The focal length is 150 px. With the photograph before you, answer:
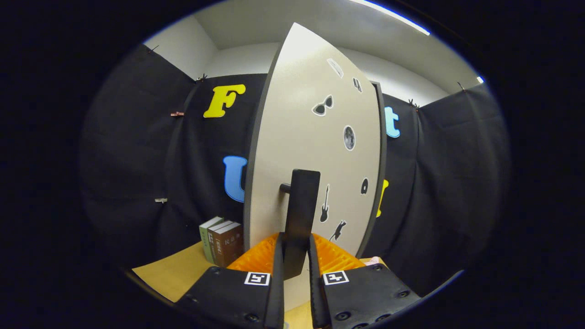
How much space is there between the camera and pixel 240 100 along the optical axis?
33.68 inches

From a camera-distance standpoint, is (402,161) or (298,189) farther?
(402,161)

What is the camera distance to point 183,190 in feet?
2.853

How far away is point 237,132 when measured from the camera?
33.47 inches

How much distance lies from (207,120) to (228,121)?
0.633 feet

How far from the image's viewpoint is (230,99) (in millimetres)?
863

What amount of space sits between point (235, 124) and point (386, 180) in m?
1.093

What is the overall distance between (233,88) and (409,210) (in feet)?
5.392

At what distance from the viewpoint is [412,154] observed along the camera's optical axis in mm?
883

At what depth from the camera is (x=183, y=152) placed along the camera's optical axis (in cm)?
86.5

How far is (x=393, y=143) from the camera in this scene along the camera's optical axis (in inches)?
35.41

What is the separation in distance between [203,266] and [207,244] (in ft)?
0.459

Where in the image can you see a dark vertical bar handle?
(301,205)

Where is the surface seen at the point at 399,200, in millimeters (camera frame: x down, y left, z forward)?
(254, -756, 888)

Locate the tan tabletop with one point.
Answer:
(173, 274)

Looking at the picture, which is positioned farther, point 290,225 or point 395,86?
point 395,86

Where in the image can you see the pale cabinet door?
(316, 151)

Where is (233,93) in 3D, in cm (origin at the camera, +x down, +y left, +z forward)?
(-62.0, 44.0, 86.1)

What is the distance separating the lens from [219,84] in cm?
89.0
